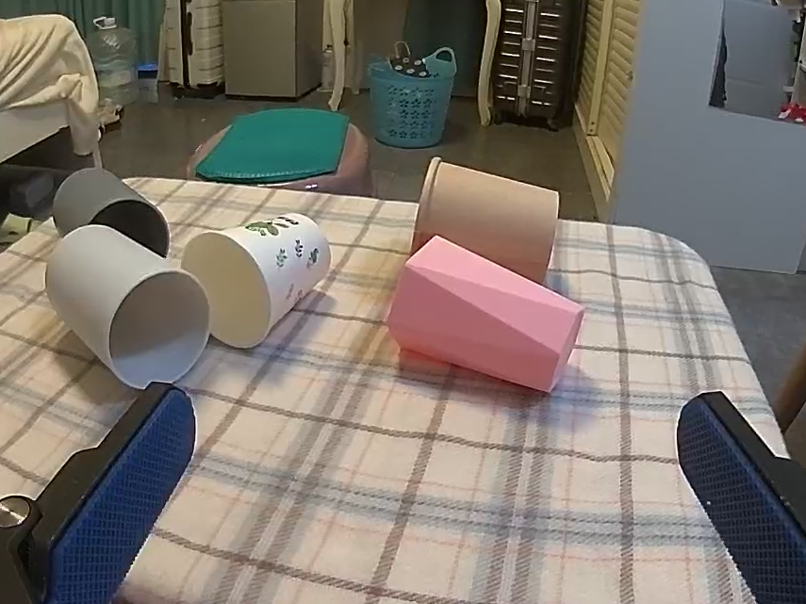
Check the length of the pink hexagonal cup at (463, 310). Tell me briefly.
Best guess, 99 millimetres.
how far away is the tan cup at (504, 220) from the camera in this shot
Tell me briefly.
Its depth is about 365 millimetres.
Does the pink hexagonal cup at (463, 310) surpass 40 millimetres in width? Yes or no?
yes
Estimate the distance between the camera and the pink hexagonal cup at (463, 310). Tell me briefly.
Maybe 304 millimetres.
